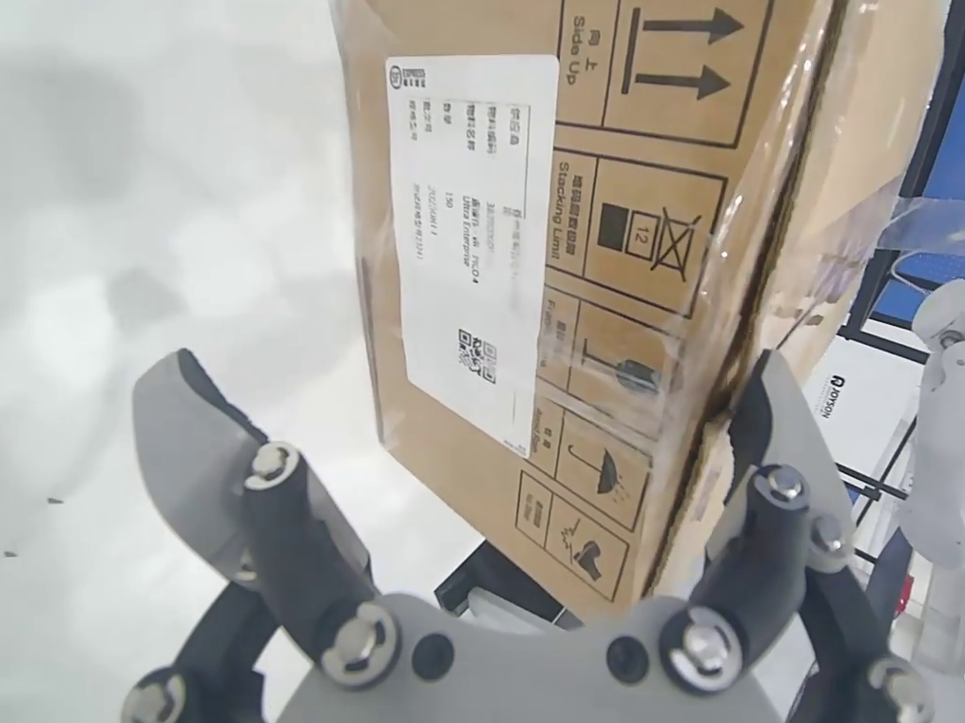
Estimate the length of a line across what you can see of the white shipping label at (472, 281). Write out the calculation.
Real size ≈ 12.4 cm
Opposite edges: (472, 56), (472, 424)
Size in pixels = 424 − 56 = 368 px
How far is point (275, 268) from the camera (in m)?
0.166
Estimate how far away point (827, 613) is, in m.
0.072
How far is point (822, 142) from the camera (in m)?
0.087
